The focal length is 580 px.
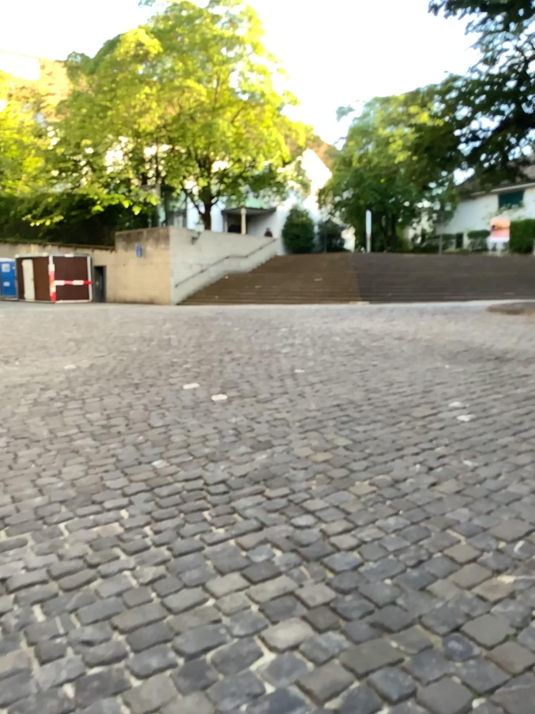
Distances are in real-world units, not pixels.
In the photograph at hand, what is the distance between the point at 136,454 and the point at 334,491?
1.37m

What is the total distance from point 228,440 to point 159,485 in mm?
826

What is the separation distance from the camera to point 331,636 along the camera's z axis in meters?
2.01

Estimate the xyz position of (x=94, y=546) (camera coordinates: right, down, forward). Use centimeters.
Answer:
(-78, 89, 265)

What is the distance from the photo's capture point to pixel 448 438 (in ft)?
13.1

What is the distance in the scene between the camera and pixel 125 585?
7.62 feet

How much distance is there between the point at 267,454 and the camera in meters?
3.82

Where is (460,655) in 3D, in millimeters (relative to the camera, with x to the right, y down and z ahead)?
(632, 1000, 1912)

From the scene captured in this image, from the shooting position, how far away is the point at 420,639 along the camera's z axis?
6.57ft

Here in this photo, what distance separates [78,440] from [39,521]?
4.03ft

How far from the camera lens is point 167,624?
2.08 meters

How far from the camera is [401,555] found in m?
2.55

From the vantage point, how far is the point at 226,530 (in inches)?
111

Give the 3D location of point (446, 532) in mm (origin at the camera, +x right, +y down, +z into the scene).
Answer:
(840, 858, 2738)

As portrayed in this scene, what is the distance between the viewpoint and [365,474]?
3453 mm

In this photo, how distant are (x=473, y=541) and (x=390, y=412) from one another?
2.06m

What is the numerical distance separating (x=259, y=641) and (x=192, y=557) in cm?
64
